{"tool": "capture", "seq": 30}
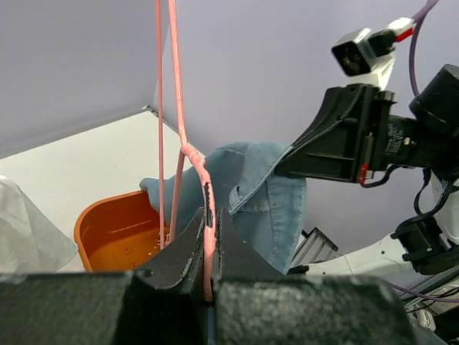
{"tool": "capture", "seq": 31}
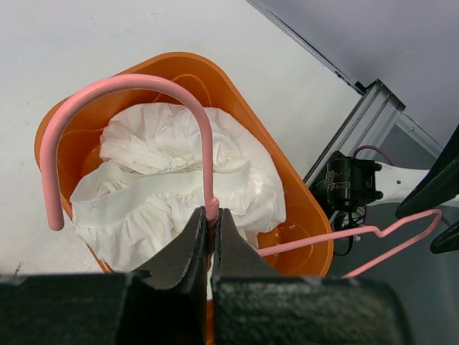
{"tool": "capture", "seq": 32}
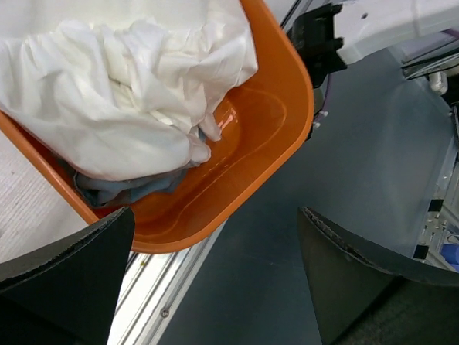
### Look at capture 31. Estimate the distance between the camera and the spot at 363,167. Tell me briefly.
I'd estimate 0.483 metres.

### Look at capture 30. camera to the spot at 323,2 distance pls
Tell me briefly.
0.699 metres or so.

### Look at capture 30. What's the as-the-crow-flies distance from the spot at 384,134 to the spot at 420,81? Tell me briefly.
Best guess: 0.441 metres.

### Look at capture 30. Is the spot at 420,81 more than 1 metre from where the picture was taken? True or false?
False.

